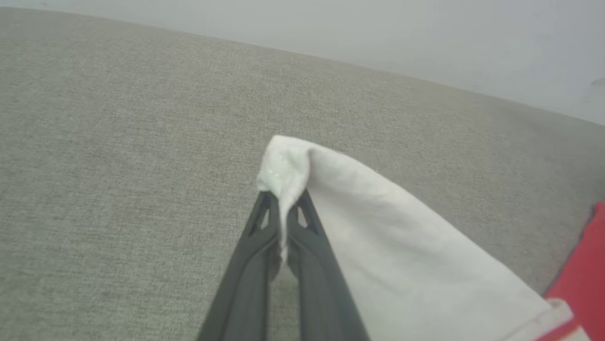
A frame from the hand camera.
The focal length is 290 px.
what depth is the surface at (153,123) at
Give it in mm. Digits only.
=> 205
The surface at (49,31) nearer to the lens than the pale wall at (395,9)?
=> Yes.
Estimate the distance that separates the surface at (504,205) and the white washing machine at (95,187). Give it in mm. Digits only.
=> Can't see any white washing machine.
